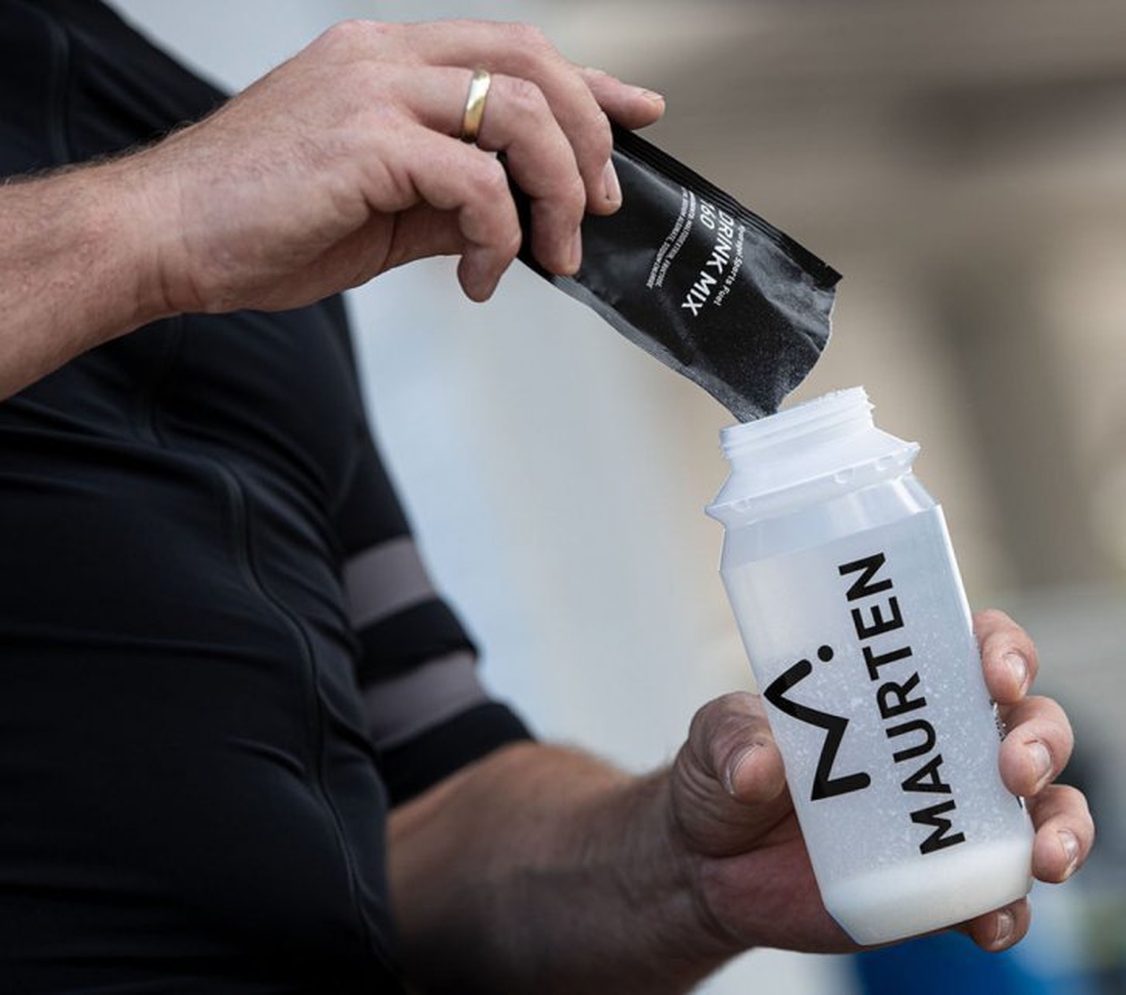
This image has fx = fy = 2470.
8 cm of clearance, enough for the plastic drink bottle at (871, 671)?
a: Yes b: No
a
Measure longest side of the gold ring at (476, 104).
2 cm
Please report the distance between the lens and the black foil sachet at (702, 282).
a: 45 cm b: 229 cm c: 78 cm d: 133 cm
c
